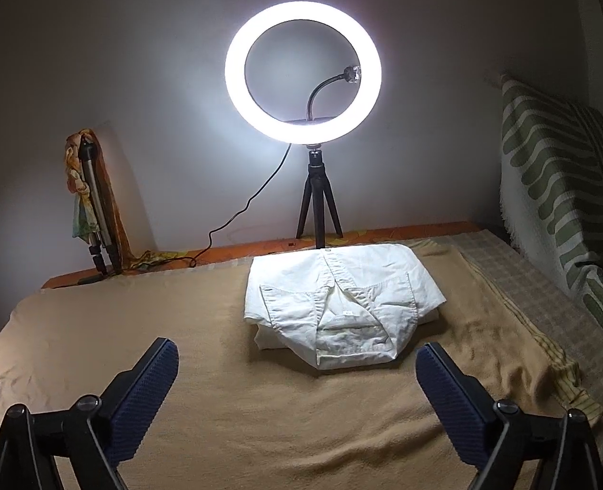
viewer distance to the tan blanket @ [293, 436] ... 247 millimetres
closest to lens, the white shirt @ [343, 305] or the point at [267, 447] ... the point at [267, 447]
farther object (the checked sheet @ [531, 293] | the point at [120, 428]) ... the checked sheet @ [531, 293]
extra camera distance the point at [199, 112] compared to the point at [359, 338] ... 171 millimetres
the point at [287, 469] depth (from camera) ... 214 millimetres
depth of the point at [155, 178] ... 558 millimetres
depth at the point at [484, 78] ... 537 millimetres
